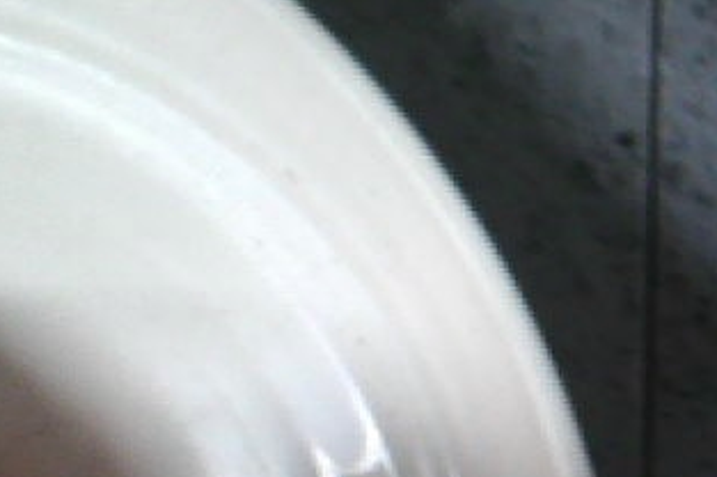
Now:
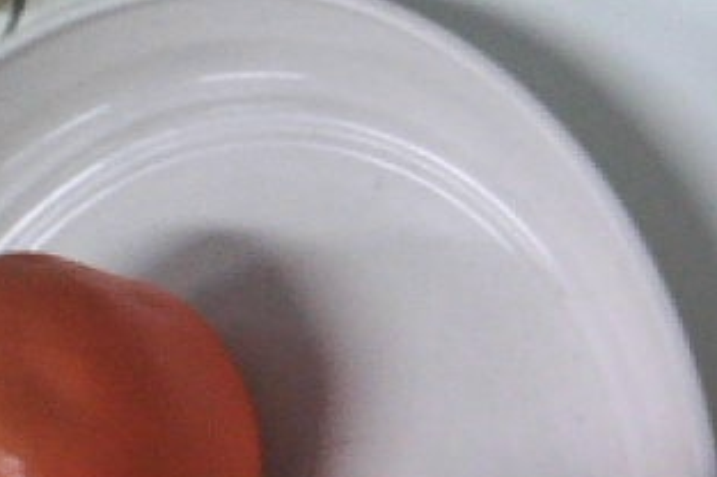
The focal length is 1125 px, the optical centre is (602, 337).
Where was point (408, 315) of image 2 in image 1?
out of view
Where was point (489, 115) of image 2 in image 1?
out of view
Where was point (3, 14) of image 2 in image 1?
out of view
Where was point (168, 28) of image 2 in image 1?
out of view
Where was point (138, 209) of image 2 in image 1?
out of view
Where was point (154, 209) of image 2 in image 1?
out of view
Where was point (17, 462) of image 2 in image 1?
out of view
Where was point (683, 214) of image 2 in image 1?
out of view
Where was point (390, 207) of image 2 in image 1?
out of view
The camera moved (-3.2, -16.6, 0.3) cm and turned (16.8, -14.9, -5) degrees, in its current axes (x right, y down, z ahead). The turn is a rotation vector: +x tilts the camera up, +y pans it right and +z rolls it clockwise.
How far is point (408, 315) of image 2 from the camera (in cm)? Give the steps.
In image 1: out of view, so can't triangulate
Depth ≈ 20.1 cm
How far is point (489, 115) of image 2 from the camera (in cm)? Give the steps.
In image 1: out of view, so can't triangulate
Depth ≈ 19.7 cm
